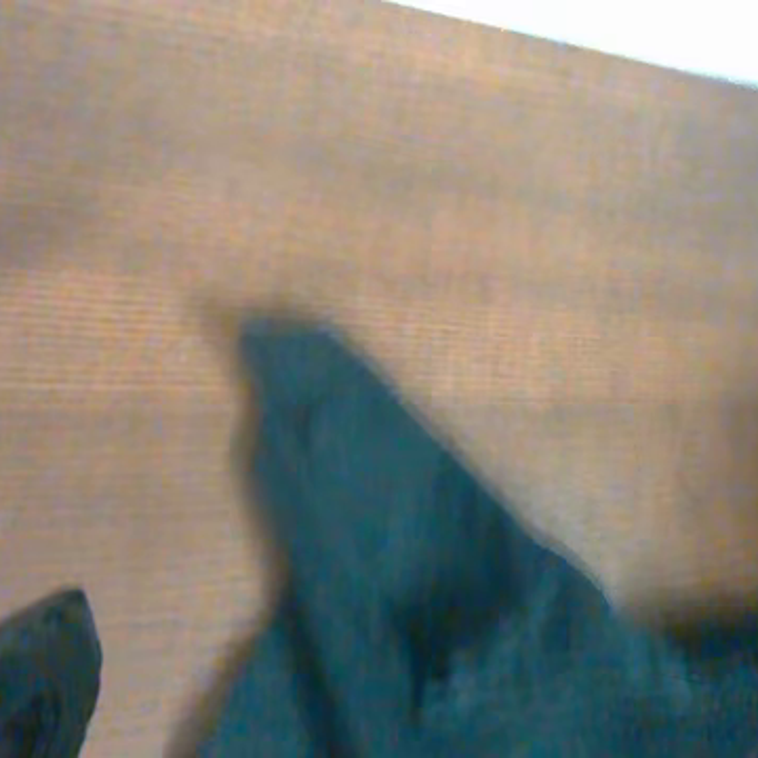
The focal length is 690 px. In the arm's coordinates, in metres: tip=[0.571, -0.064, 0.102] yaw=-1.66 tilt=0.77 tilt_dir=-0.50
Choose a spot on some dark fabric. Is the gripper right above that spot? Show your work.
Dark fabric: at (447, 649)
Where the gripper would land: (289, 582)
Error right in the picture: about 0.049 m
Error up in the picture: about -0.020 m
Picture right, in the arm's axes = (cos(yaw), sin(yaw)) = (cos(-1.66), sin(-1.66)) = (-0.089, -0.996)
Picture up, in the arm's axes = (-sin(yaw), cos(yaw)) = (0.996, -0.089)
Move = error right * picture right + error up * picture up = 0.049 * (-0.089, -0.996) + (-0.020) * (0.996, -0.089) = (-0.024, -0.047) m
Goal = tip + move = (0.571, -0.064) + (-0.024, -0.047) = (0.547, -0.111) m
Distance to move = sqrt((-0.024)^2 + (-0.047)^2) = 0.053 m
Lined up (within 0.02 m)? 0.053 >= 0.02, so no
